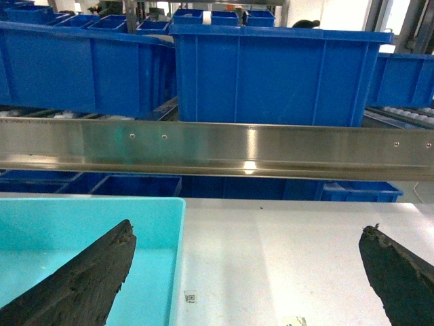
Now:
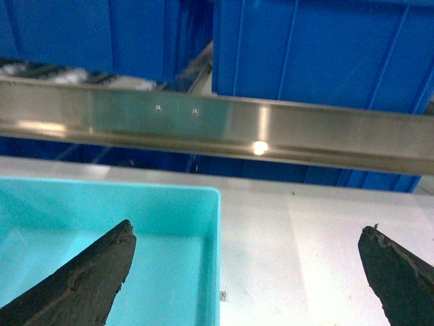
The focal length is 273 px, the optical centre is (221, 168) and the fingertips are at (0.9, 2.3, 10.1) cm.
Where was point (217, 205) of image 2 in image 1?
[181, 213]
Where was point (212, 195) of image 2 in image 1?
[178, 204]
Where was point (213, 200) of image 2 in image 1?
[178, 209]
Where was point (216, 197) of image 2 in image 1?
[181, 205]
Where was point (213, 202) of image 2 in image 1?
[178, 211]
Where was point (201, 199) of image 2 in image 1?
[169, 208]
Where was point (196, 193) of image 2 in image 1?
[164, 203]
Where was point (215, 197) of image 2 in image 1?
[181, 205]
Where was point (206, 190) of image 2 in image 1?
[173, 199]
